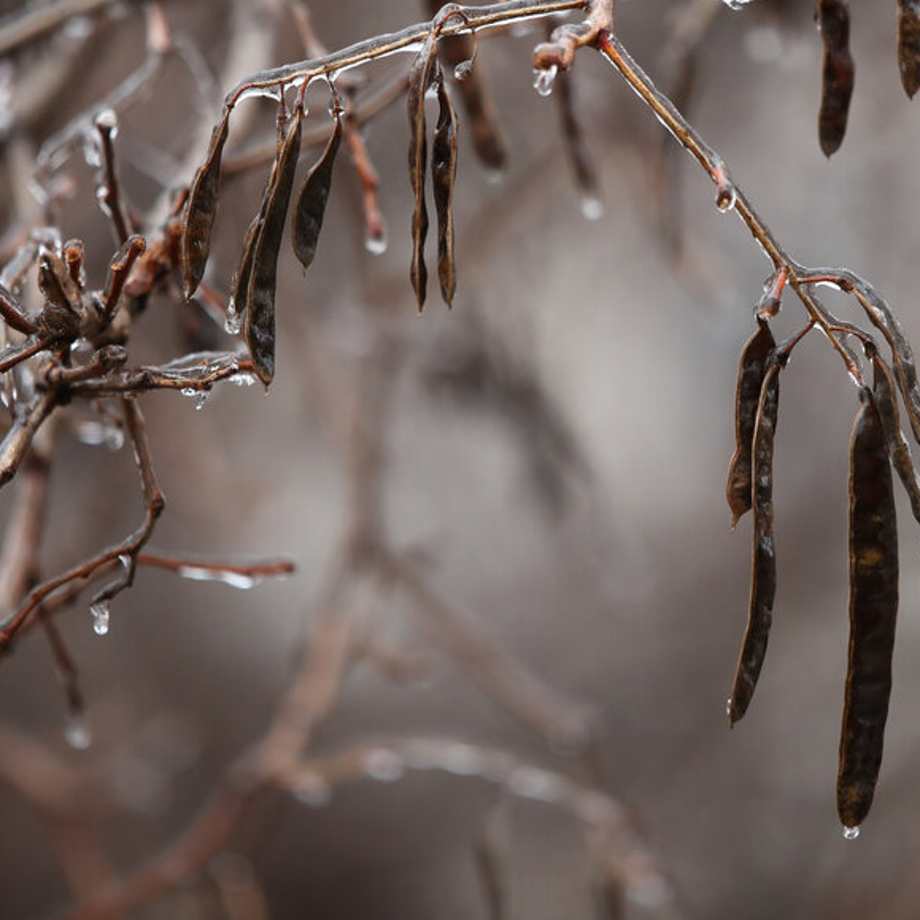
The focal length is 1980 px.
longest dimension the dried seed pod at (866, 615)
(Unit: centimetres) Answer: 8 cm.
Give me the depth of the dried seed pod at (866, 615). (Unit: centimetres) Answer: 34 cm.
